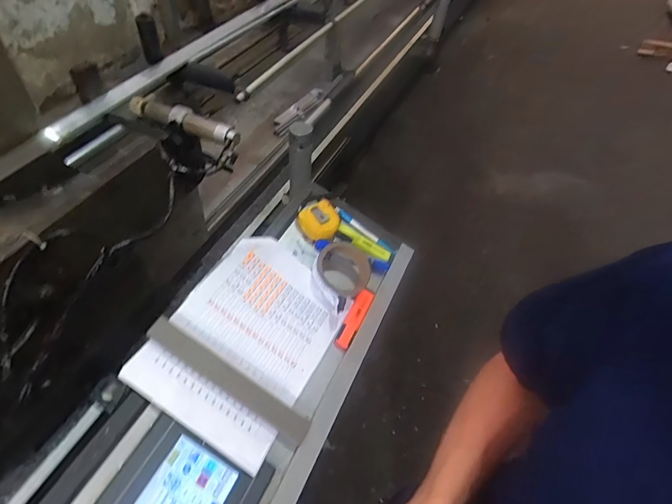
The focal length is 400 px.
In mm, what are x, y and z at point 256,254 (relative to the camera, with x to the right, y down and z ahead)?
(-130, 4, 635)

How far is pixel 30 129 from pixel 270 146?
1059 millimetres

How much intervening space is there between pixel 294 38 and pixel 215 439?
134.8cm

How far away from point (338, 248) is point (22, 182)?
65.4 centimetres

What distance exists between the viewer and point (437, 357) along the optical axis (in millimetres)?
1659

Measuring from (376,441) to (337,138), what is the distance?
4.642 ft

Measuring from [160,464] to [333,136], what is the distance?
1810 millimetres

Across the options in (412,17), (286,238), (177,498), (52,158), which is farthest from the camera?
(412,17)

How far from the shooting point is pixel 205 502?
1.503 ft

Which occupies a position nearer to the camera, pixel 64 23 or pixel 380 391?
pixel 380 391

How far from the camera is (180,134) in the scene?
793 mm

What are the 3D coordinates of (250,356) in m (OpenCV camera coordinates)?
(-0.124, 0.151, 0.566)

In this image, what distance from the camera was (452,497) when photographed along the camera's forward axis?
0.375m

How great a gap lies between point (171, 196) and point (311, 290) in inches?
16.41

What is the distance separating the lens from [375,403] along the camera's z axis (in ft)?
4.938

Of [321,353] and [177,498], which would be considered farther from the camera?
[321,353]

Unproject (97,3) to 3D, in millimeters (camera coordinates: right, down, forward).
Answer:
(-1368, -1425, 2169)

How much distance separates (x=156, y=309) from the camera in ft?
3.237

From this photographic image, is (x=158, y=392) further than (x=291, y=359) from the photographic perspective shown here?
No

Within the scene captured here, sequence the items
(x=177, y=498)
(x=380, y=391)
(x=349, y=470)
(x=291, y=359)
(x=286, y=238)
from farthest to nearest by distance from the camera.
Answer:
1. (x=380, y=391)
2. (x=349, y=470)
3. (x=286, y=238)
4. (x=291, y=359)
5. (x=177, y=498)

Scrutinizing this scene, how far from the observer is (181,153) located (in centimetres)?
82.0

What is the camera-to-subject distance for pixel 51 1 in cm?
199.7

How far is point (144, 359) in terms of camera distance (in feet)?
1.658
